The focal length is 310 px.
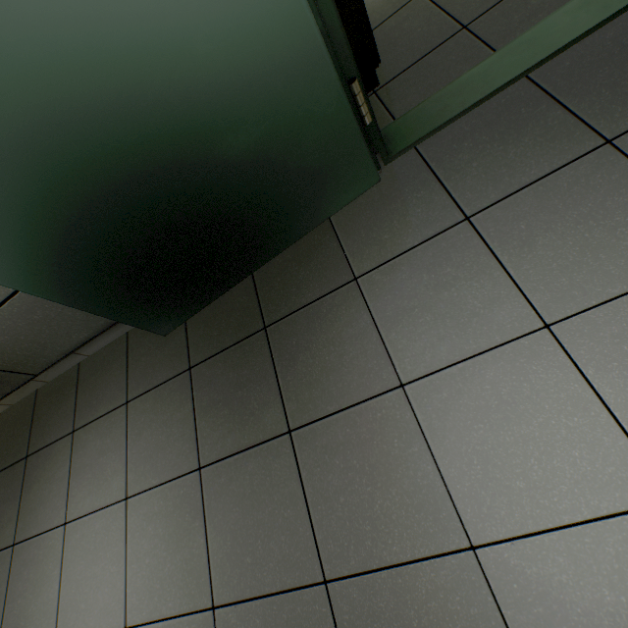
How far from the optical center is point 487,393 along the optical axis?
102 centimetres

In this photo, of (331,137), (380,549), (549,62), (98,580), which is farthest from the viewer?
(98,580)

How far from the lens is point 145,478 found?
1.57 metres

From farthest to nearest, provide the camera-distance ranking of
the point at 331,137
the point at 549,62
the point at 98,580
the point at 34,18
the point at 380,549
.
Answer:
the point at 98,580
the point at 549,62
the point at 331,137
the point at 380,549
the point at 34,18

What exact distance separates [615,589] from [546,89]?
167 centimetres

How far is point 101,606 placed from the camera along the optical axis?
1.44 meters

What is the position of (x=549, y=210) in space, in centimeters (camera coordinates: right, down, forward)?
(84, -37, 111)

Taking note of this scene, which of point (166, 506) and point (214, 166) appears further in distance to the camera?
point (166, 506)

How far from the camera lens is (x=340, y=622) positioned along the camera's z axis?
39.4 inches

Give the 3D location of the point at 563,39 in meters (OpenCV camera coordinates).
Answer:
(1.01, -1.11, 1.27)

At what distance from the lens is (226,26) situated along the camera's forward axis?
2.76ft

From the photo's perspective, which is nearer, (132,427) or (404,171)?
(404,171)

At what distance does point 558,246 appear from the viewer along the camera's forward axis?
1063 millimetres

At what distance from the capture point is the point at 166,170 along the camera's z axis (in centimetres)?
108

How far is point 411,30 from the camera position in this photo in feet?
5.73

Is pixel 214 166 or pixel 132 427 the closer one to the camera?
pixel 214 166

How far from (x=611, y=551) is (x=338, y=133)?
150 centimetres

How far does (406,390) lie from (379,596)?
0.64 meters

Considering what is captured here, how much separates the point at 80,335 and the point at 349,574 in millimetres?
1989

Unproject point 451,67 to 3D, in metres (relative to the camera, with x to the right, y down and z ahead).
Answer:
(0.67, -1.20, 1.53)

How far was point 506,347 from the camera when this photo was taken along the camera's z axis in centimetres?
104

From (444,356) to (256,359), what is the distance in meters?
0.83

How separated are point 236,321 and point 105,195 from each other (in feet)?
2.56
